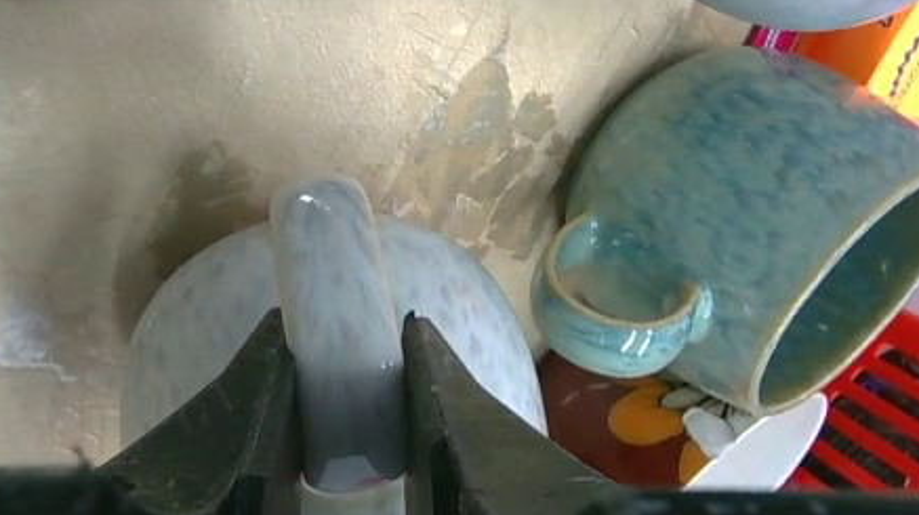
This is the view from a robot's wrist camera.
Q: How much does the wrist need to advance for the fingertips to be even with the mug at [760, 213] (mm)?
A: 64 mm
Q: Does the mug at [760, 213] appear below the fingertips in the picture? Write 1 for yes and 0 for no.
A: 0
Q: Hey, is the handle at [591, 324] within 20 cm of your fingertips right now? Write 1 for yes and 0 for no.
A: 1
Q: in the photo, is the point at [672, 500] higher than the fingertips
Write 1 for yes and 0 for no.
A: 0
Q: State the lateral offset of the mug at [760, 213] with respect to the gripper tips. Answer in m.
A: Right: 0.109 m
